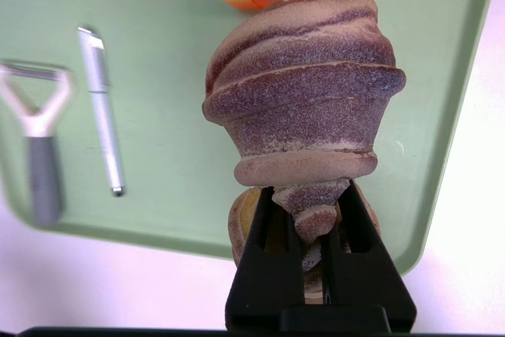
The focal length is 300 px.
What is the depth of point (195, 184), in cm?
26.5
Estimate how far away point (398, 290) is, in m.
0.066
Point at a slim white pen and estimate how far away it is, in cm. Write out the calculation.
Pixel: (92, 45)
Endpoints: (89, 28), (120, 195)
Span in pixels = √((120 - 89)² + (195 - 28)²) = 170 px
Real span ≈ 14.0 cm
Depth = focal length × real span / span in pixels = 300 × 14.0 / 170 = 24.7 cm
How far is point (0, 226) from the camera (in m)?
0.318
